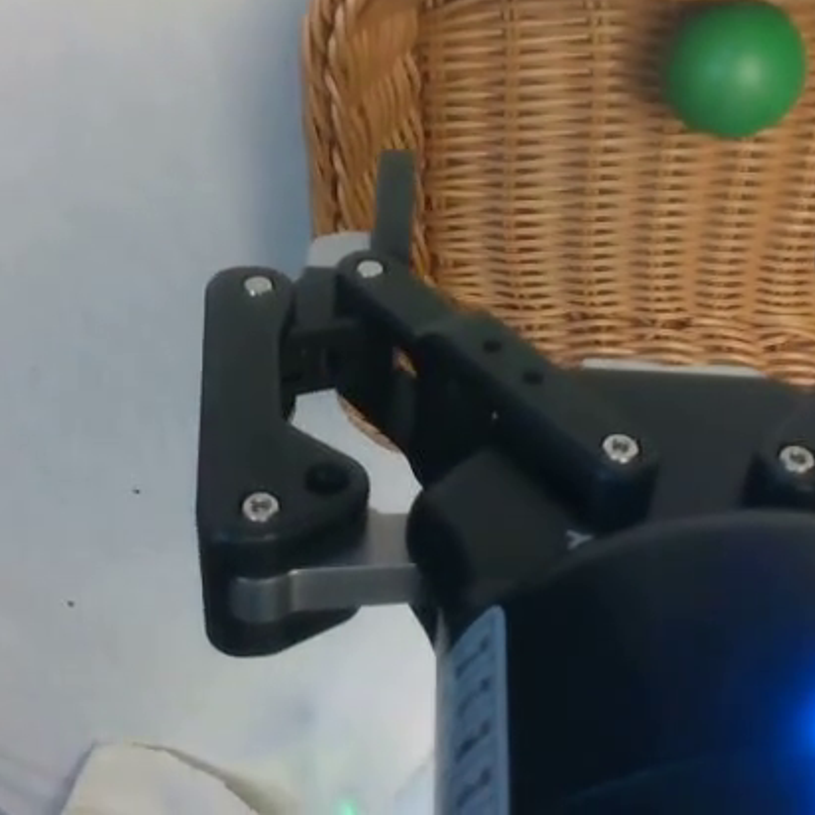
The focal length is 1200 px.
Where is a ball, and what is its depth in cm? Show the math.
Pixel: (738, 56)
Opposite edges: (667, 68), (806, 68)
Size in the image = 806 − 667 = 139 px
Real size ≈ 4.2 cm
Distance = focal length × real size ÷ size in the image = 1200 × 4.2 ÷ 139 = 36.3 cm
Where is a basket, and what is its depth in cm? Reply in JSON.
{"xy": [619, 231], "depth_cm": 43.6}
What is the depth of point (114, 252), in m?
0.47
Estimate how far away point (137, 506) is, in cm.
54.6
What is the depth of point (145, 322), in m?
0.48
